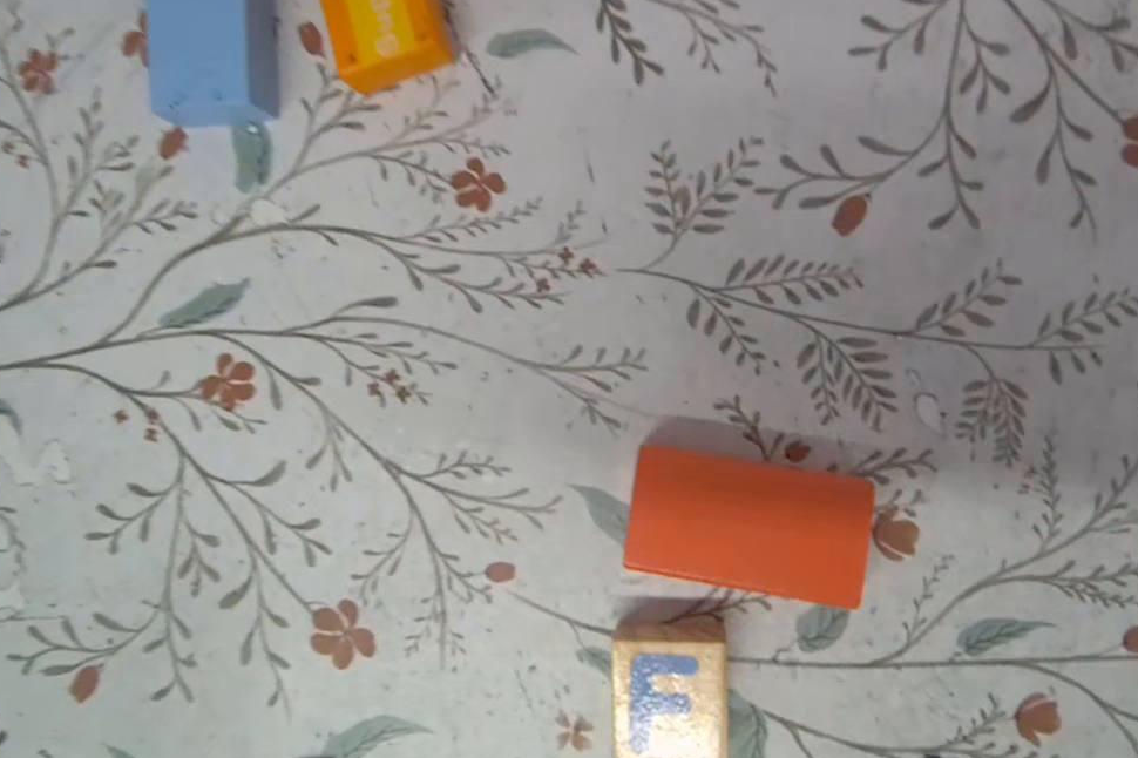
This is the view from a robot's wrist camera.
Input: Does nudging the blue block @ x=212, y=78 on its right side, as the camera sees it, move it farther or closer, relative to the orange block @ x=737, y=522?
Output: farther
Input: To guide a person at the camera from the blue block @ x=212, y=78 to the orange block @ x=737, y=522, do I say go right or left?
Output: right
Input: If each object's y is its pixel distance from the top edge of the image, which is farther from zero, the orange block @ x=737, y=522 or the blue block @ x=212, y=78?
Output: the orange block
